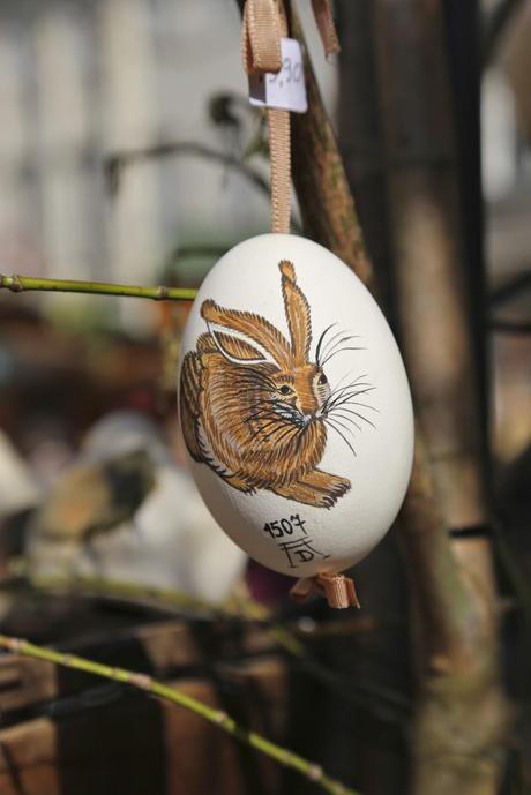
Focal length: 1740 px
In camera coordinates, the tan ribbon located at (x=329, y=589) has a depth of 42.8 cm.
Taking depth into account, the paper tag located at (x=282, y=82) and the tan ribbon located at (x=329, y=589) are 12.8 cm apart.
The paper tag appears at a camera distance of 43.9 cm.
